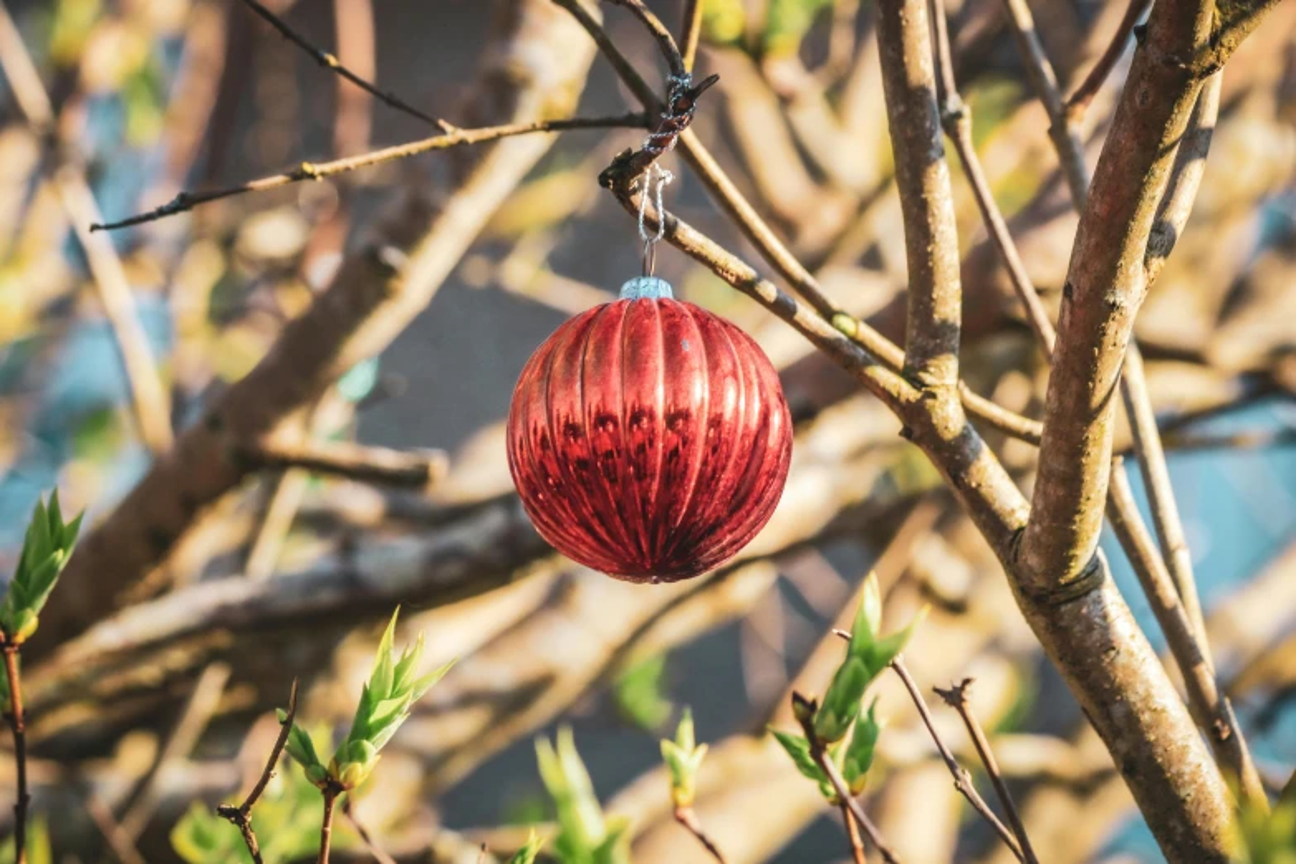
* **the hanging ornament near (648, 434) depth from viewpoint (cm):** 28
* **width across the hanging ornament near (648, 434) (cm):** 5
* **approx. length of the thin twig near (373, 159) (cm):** 11
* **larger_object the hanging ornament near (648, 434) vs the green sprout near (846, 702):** hanging ornament
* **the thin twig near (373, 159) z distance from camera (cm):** 29
